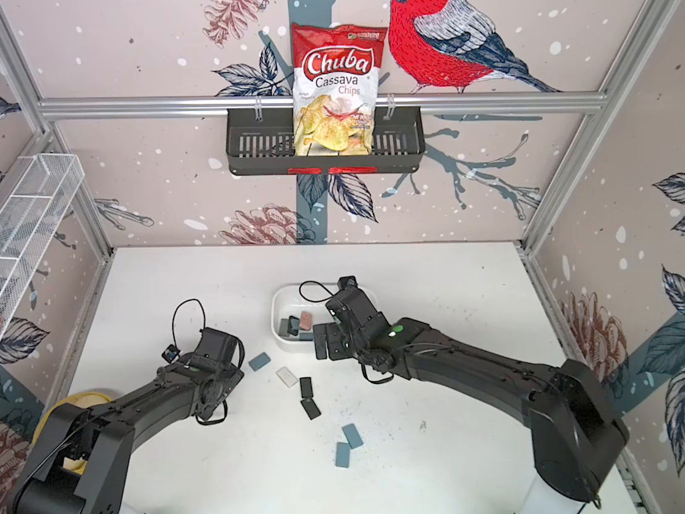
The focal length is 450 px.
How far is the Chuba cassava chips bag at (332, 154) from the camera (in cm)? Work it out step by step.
Endpoints: (296, 154), (369, 155)
Real size: about 14.7 cm
Size in the image = sqrt((369 - 296)^2 + (155 - 154)^2) = 73 px
Depth = focal length * real size / size in the image = 450 * 14.7 / 73 = 90.6 cm
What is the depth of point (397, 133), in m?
0.960
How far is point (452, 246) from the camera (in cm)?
126.0
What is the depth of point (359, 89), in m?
0.863
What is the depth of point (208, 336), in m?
0.747
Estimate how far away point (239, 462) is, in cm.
86.6
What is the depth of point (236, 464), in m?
0.866
